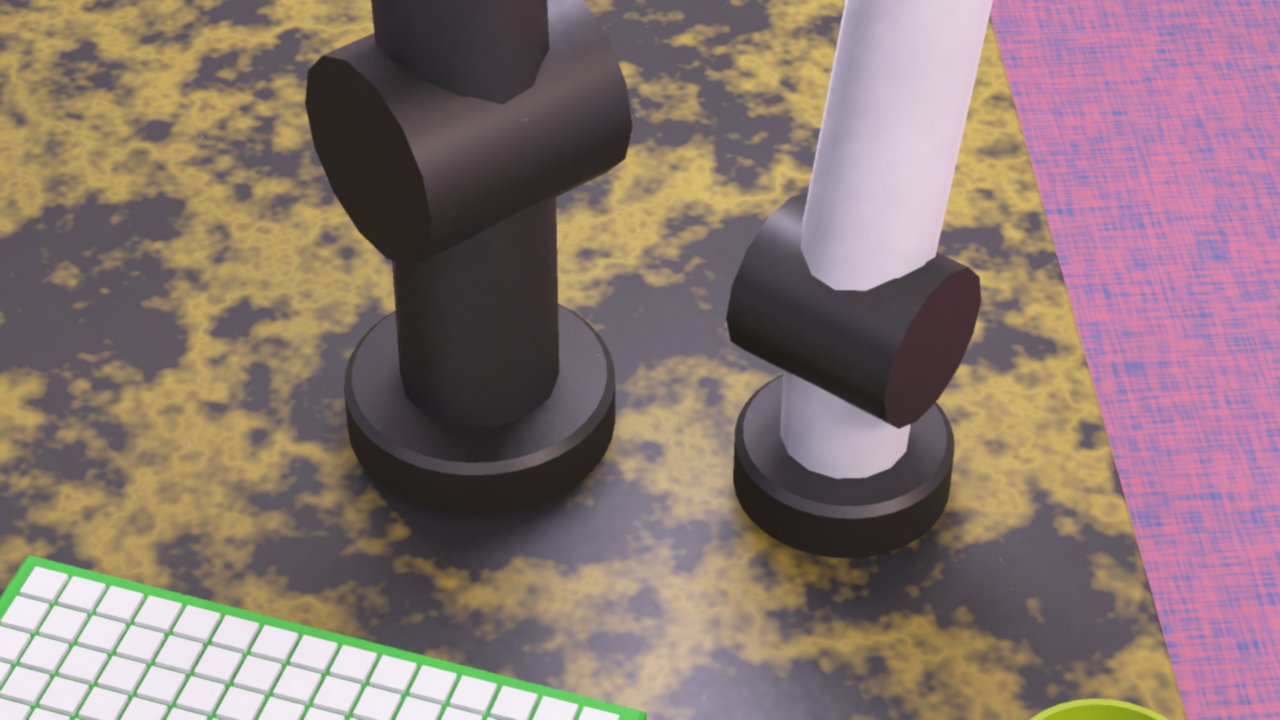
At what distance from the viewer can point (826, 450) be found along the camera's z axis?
4.462ft

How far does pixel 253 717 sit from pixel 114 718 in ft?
0.20

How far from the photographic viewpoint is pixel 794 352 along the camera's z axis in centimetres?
131.7

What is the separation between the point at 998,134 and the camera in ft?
5.29

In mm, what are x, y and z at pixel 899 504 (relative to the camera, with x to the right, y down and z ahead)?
(120, 67, 1361)

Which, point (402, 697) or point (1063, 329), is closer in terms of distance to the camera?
point (402, 697)

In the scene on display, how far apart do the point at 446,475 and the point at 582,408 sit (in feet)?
0.24

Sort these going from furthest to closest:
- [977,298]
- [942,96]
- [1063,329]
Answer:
[1063,329]
[977,298]
[942,96]

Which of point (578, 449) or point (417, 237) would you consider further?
point (578, 449)

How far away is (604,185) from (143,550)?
343 millimetres

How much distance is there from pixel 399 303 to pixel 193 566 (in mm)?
157

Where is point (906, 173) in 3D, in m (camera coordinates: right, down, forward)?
(0.115, -0.080, 1.265)

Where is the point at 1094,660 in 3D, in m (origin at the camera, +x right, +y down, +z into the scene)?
(0.206, 0.136, 1.335)

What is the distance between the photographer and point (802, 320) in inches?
51.44

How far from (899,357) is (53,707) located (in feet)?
1.32

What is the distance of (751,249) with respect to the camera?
1.32 meters

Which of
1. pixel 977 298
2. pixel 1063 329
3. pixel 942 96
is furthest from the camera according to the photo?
pixel 1063 329

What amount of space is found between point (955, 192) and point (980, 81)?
9.9 cm

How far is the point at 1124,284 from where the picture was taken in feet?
8.02

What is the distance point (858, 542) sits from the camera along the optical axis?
136.8cm

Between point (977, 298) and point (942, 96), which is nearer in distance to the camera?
point (942, 96)

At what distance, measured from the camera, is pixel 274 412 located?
1449mm

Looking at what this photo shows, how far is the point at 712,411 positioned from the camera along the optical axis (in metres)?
1.45
